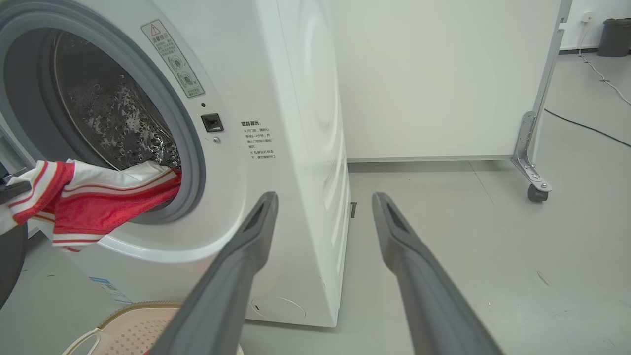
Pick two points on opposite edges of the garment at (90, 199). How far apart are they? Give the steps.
Real size ≈ 10.5 cm
Opposite edges: (89, 244), (91, 164)
Size in the image = sqrt((91 - 89)^2 + (244 - 164)^2) = 80 px
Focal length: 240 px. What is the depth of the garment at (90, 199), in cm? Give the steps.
Distance from the camera = focal length * real size / size in the image = 240 * 10.5 / 80 = 31.5 cm
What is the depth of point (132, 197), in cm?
35.5
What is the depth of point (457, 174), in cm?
94.5
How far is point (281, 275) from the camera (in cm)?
43.0
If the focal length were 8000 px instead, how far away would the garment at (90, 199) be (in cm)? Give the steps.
Distance from the camera = focal length * real size / size in the image = 8000 * 10.5 / 80 = 1050.0 cm
